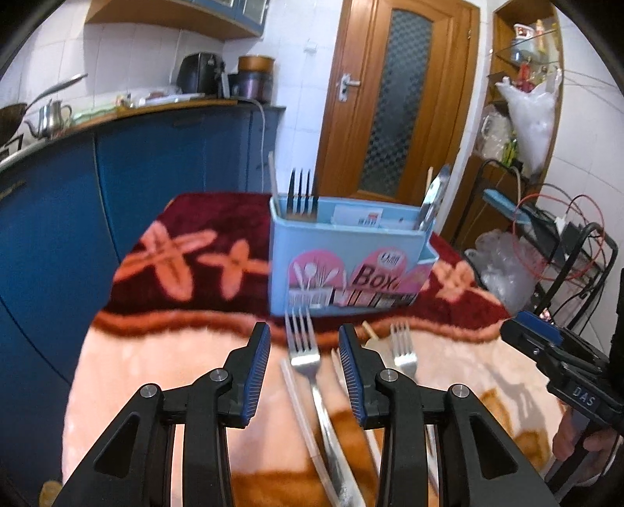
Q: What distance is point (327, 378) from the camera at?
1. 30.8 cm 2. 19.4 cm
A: 2.
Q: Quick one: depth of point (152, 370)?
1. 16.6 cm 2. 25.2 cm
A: 1.
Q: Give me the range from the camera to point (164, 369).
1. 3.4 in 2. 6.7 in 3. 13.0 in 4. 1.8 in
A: 2.
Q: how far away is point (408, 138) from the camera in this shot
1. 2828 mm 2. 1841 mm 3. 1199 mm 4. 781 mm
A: 3.
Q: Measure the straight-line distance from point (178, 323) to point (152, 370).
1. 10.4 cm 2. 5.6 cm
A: 2.
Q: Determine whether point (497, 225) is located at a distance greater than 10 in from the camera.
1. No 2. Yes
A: 2.
